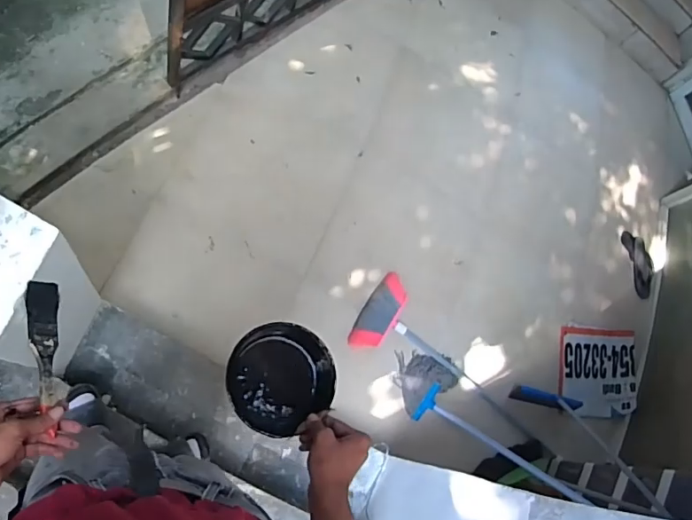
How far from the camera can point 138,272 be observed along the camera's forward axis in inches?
67.67

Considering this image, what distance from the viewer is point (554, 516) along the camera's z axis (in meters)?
0.960

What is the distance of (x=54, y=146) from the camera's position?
1.782m

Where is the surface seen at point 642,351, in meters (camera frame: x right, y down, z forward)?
(1.499, 0.417, 2.361)

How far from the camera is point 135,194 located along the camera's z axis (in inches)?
70.28

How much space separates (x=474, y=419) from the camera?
200.9cm

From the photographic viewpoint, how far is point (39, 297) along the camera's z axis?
0.555 m

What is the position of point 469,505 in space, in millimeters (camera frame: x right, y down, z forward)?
(337, 567, 1206)

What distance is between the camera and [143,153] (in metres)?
1.827

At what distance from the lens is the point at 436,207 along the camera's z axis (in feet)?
7.125

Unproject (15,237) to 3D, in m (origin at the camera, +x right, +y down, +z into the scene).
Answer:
(-0.542, -0.039, 0.783)

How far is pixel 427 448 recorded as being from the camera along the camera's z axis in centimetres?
185.3
